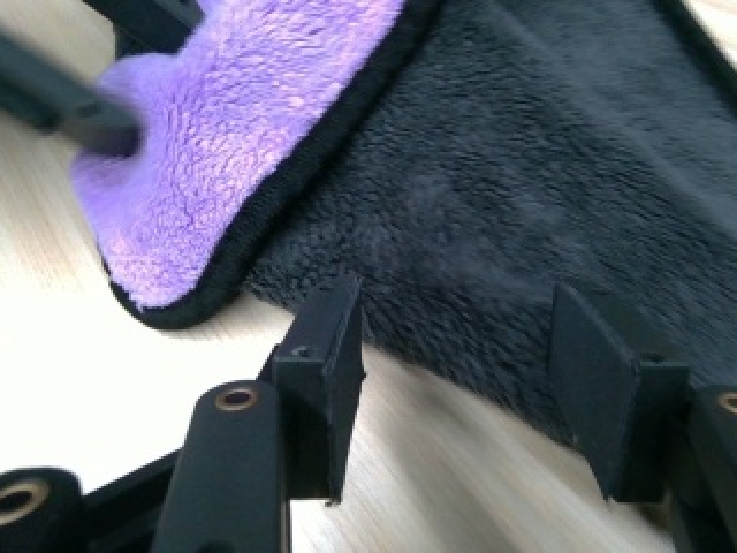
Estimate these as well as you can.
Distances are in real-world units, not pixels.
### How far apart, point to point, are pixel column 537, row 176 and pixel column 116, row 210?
12.1 cm

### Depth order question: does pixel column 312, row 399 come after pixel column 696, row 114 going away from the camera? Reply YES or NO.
NO

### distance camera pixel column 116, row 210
15.2 cm

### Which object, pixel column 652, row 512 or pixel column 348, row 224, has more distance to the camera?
pixel column 348, row 224

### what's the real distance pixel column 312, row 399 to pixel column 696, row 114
14.9 cm

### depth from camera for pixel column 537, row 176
13.2 cm

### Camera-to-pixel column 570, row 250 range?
11.7 cm

